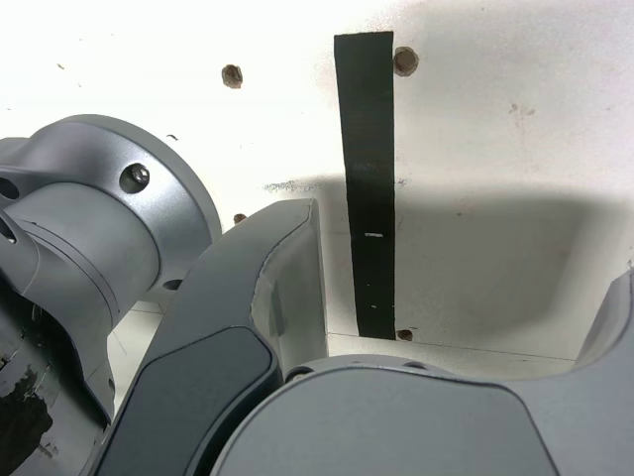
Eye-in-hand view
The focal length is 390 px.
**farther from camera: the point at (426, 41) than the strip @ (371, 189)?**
No.

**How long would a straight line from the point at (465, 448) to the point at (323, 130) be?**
My estimate is 12.4 centimeters.

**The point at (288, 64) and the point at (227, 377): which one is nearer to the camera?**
Should be the point at (227, 377).

